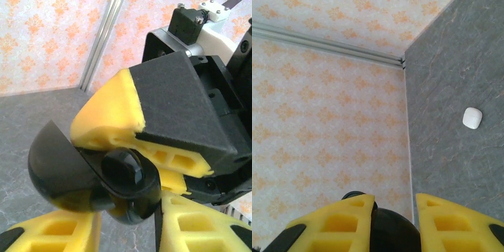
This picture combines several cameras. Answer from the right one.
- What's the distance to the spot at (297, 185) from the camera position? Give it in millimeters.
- ~646 mm.
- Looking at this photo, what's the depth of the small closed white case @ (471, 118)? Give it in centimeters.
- ~44.5 cm.
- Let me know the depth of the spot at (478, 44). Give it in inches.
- ~18.2 in.
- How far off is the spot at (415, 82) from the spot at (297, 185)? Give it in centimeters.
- ~50.7 cm.
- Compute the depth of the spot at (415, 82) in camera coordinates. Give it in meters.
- ~0.713 m.
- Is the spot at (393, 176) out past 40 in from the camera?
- No.
